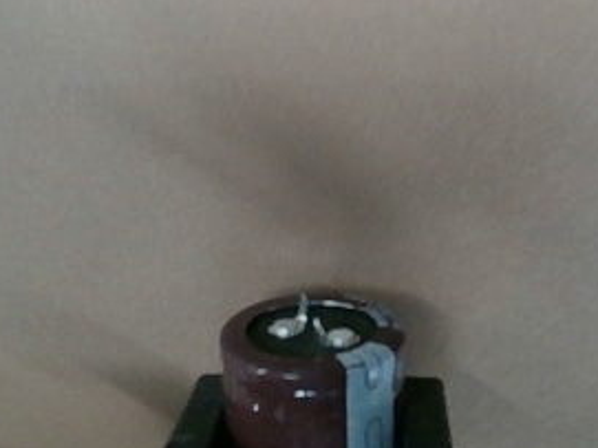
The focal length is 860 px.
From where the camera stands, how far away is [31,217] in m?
0.166

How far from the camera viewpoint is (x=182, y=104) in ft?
0.513

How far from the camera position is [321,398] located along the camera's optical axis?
0.434 feet

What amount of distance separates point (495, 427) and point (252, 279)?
0.056 m

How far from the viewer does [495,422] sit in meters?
0.170

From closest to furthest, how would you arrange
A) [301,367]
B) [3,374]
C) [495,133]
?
[301,367], [495,133], [3,374]

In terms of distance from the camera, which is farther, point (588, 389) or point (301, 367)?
point (588, 389)

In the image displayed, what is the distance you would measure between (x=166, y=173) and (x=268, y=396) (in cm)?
4.9

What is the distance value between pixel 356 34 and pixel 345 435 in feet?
0.221

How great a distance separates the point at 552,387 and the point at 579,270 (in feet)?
0.080

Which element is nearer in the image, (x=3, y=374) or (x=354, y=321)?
(x=354, y=321)

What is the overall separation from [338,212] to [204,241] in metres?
0.026

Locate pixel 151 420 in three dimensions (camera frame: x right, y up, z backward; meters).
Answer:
(-0.029, -0.038, -0.176)

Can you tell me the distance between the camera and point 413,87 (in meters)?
0.151

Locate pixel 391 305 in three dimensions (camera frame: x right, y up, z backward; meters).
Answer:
(0.018, -0.015, -0.164)

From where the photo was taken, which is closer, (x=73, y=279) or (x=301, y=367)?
(x=301, y=367)

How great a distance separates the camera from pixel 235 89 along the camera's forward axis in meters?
0.155

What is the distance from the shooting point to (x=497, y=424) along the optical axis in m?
0.170

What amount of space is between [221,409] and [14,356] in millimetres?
48

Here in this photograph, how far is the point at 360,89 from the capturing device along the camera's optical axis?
5.99 inches

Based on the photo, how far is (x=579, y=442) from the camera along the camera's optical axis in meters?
0.169

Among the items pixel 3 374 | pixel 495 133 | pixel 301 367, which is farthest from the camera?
pixel 3 374

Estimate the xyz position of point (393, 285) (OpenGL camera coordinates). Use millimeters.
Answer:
(18, -11, -163)
